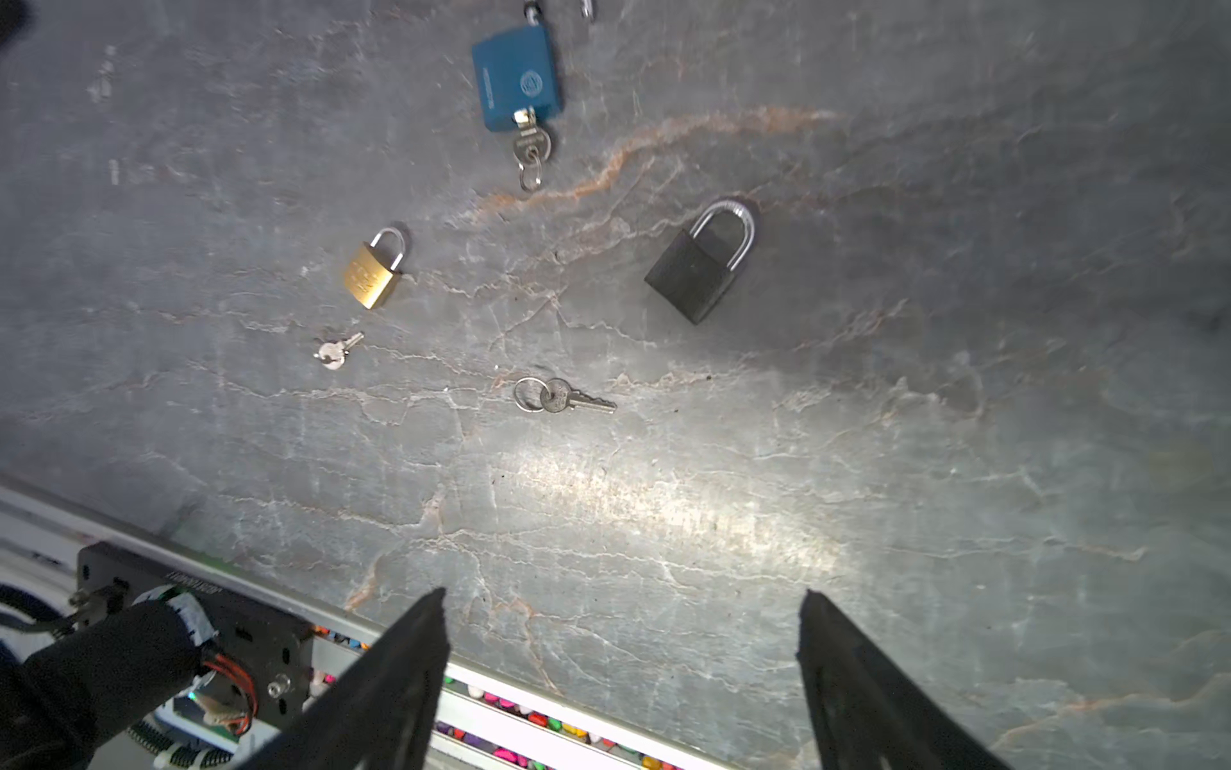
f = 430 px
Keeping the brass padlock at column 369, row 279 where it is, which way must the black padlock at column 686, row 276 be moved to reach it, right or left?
left
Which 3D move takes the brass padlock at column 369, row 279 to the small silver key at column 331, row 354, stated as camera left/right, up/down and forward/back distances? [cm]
3.6 cm to the left; 3.7 cm down; 2.2 cm forward
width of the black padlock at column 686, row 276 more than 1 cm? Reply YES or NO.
YES
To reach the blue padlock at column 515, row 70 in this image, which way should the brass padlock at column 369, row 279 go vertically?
up
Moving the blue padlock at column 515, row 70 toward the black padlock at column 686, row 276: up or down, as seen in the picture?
down
